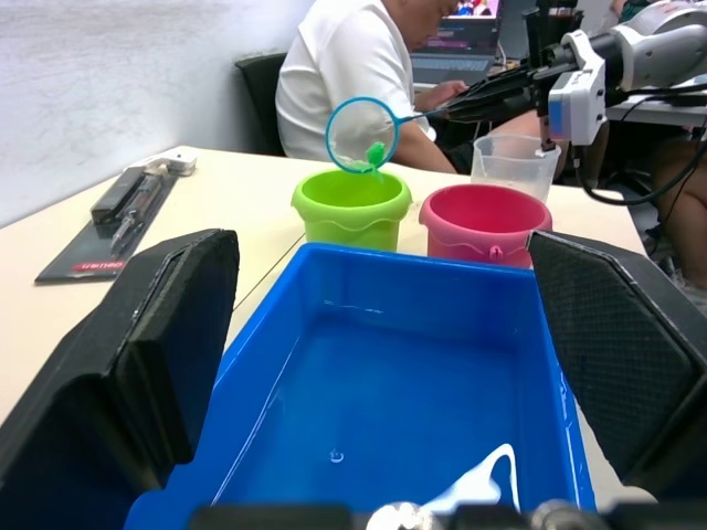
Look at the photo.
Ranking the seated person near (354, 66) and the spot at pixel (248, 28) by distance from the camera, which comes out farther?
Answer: Looks like the spot at pixel (248, 28).
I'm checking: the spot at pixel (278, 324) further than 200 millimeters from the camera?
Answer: yes
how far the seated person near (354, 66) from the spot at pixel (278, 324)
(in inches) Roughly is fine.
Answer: I'd say 27 inches.
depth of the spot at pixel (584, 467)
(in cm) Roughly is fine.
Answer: About 19 centimeters.
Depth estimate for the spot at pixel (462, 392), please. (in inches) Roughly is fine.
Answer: Around 12 inches.
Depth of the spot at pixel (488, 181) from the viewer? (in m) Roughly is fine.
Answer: Somewhere near 0.42 meters.
